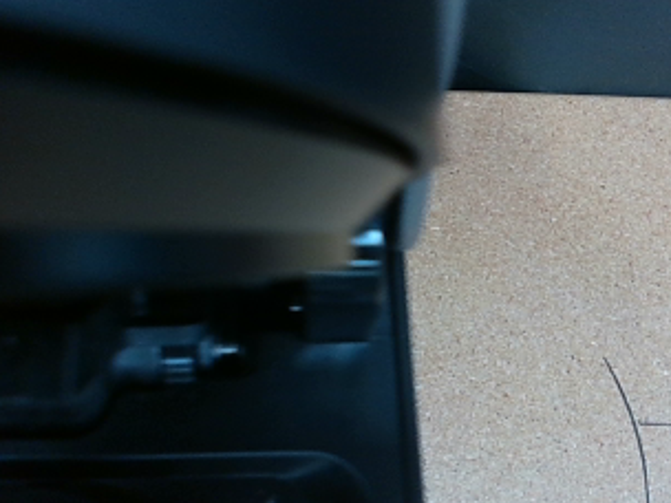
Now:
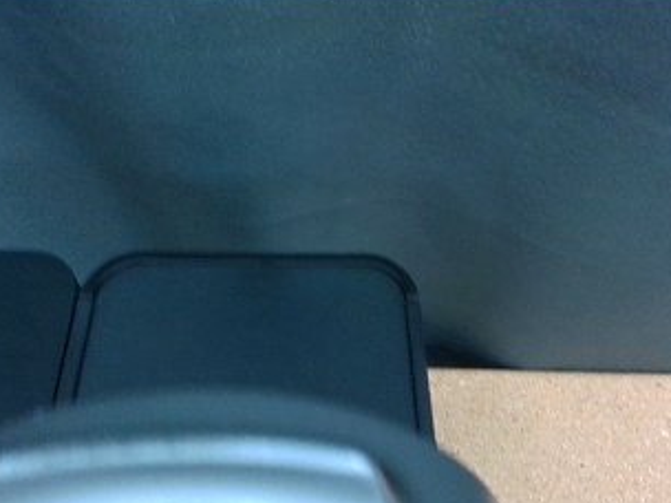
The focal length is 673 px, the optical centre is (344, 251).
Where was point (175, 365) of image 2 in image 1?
out of view
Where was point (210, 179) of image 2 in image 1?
out of view
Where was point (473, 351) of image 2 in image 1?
[481, 68]
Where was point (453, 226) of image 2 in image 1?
out of view
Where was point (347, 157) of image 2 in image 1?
out of view
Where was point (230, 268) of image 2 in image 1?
out of view
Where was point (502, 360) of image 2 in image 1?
[514, 78]
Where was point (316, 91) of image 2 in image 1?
out of view
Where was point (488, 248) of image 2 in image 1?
out of view
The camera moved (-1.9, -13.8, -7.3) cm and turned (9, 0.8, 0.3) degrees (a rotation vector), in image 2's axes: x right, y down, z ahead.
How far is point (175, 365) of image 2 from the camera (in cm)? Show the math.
Same point in image 1: out of view, so can't triangulate
Depth by eye ≈ 22.6 cm
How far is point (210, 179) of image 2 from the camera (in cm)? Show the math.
Same point in image 1: out of view, so can't triangulate
Depth by eye ≈ 36.8 cm
